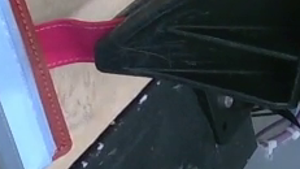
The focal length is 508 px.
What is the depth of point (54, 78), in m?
0.24
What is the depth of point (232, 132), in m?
0.37
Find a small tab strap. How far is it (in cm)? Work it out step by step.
Position in the image: (70, 41)
Opposite edges: (76, 19), (82, 62)
Size in pixels = √((82 - 76)² + (62 - 19)²) = 43 px
Real size ≈ 1.8 cm
Depth = focal length × real size / size in pixels = 508 × 1.8 / 43 = 21.3 cm
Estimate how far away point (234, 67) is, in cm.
19.5
